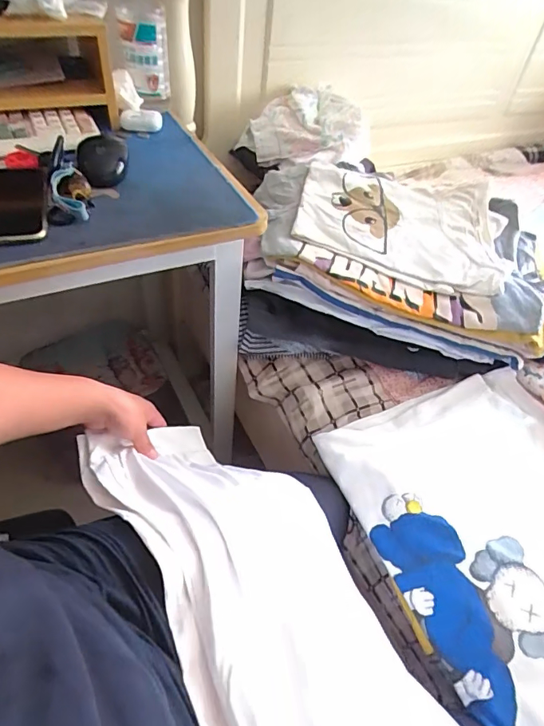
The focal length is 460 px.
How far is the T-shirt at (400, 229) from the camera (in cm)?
68.6
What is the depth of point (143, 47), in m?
0.585
